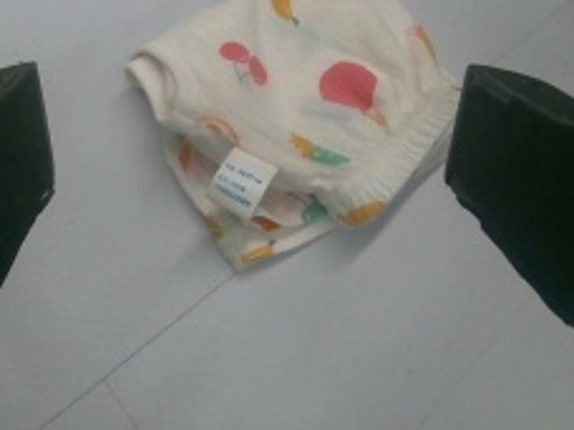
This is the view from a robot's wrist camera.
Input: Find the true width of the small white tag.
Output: About 2.1 cm
